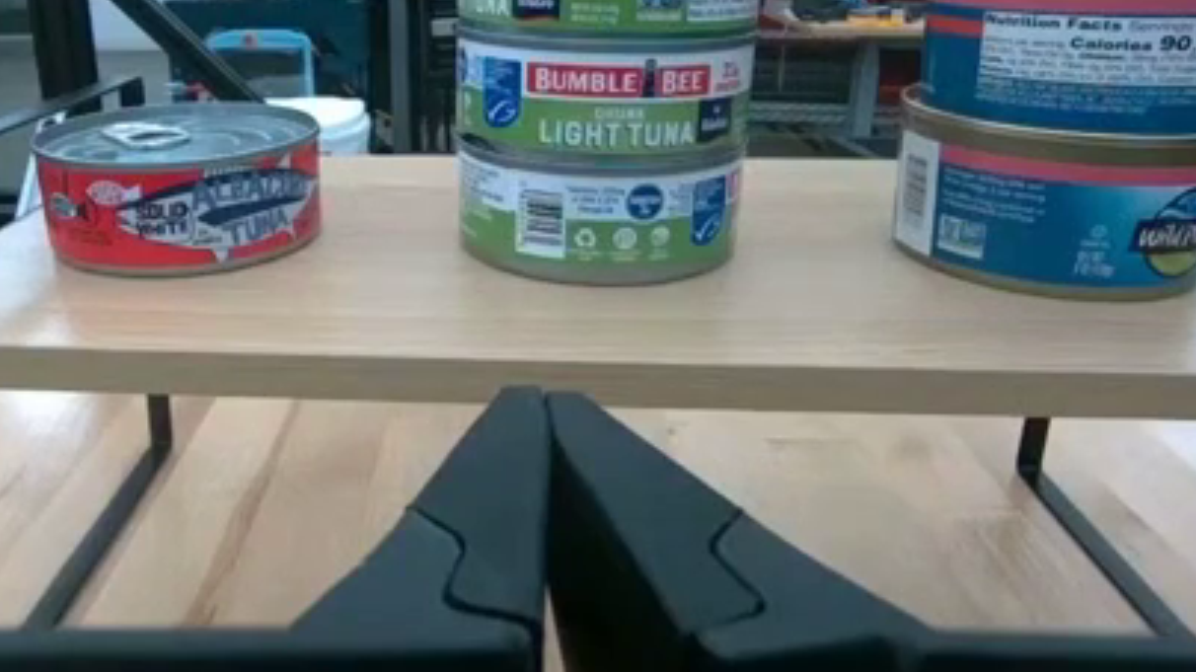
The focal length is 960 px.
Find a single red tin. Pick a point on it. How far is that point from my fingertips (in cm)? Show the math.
Where the fingertips would meet: at (551, 426), depth ≈ 10.9 cm
Single red tin: at (179, 182), depth ≈ 25.8 cm
Ahead = object depth - fingertip depth = 25.8 - 10.9 = 14.9 cm
Right of the fingertips ≈ -8.6 cm
Down from the fingertips ≈ -4.0 cm
Straight-line distance = sqrt(ahead^2 + right^2 + down^2) = sqrt(14.9^2 + (-8.6)^2 + (-4.0)^2) = 17.7 cm
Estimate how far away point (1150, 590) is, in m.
0.361
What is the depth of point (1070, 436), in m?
0.465
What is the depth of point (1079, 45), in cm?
22.5
